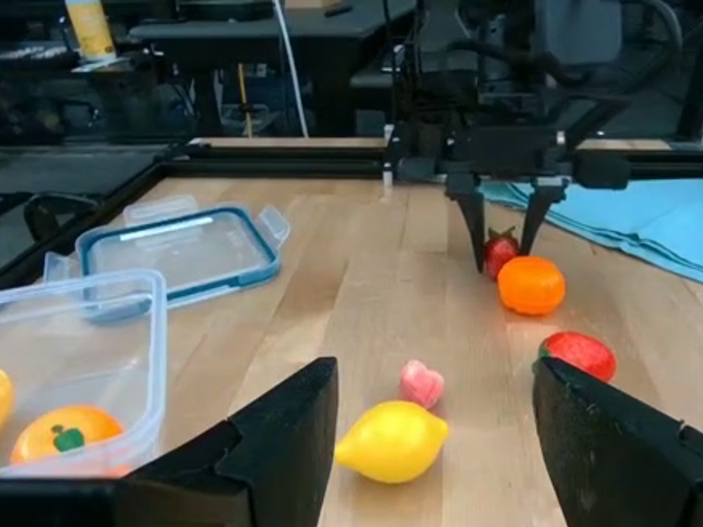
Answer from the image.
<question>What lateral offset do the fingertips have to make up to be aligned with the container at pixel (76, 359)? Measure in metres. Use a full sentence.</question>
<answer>The left/right gap between the gripper fingers and the container at pixel (76, 359) measures 0.246 metres to the left.</answer>
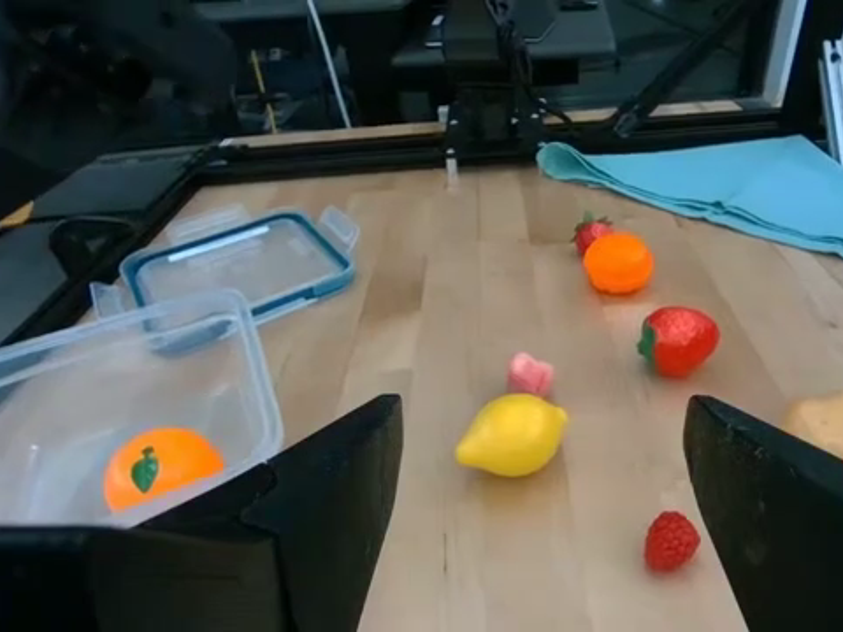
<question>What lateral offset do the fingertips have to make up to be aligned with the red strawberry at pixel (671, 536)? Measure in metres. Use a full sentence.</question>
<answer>The left/right gap between the gripper fingers and the red strawberry at pixel (671, 536) measures 0.071 metres to the right.</answer>
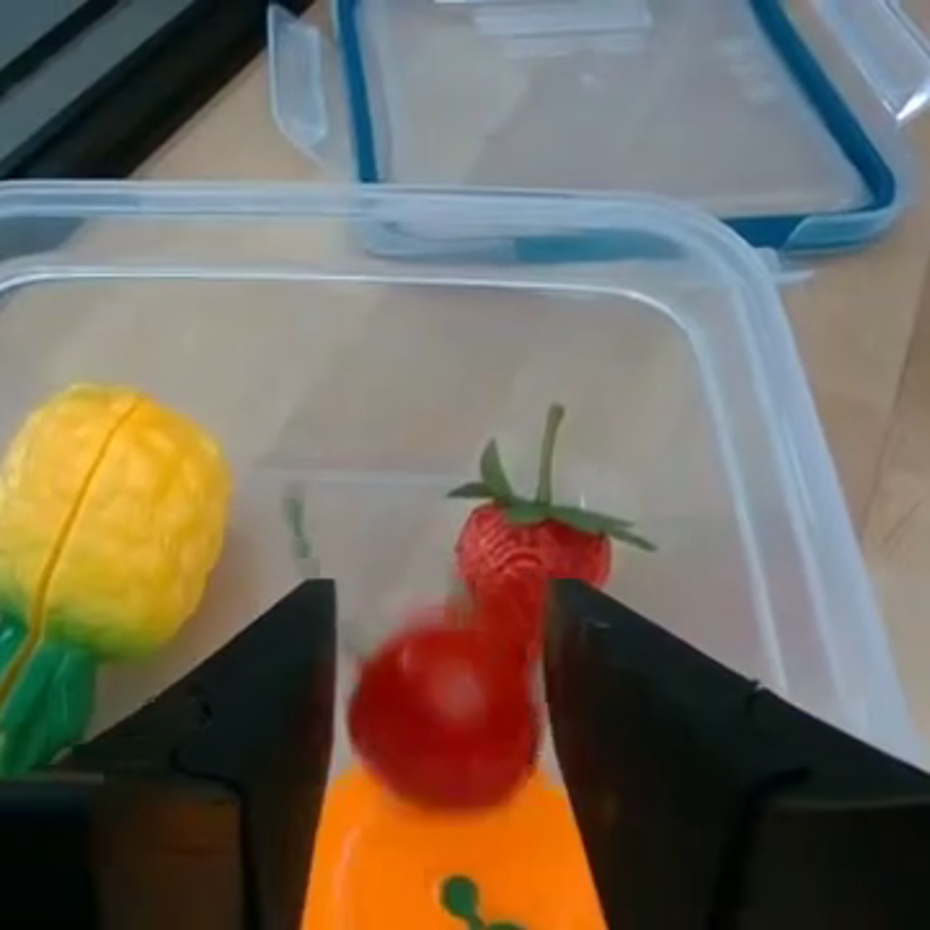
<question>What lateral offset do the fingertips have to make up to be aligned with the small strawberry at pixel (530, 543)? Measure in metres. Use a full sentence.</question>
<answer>The left/right gap between the gripper fingers and the small strawberry at pixel (530, 543) measures 0.022 metres to the right.</answer>
